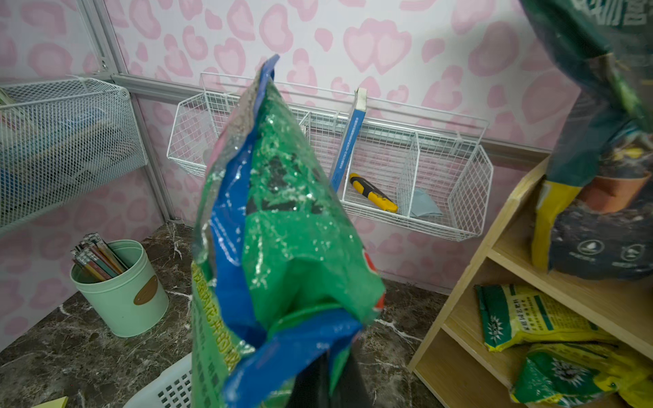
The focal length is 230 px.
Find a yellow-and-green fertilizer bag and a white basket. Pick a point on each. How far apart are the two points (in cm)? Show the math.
Yellow-and-green fertilizer bag: pixel (522, 316), depth ≈ 32.1 cm
White basket: pixel (71, 143), depth ≈ 42.5 cm
Difference in the image plane ≈ 79.2 cm
Depth difference = 42.5 − 32.1 = 10.4 cm
Total distance = √(difference in the image plane² + depth difference²) = √(79.2² + 10.4²) = 79.9 cm
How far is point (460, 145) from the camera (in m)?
0.427
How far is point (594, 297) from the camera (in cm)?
23.0
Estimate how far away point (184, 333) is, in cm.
48.3
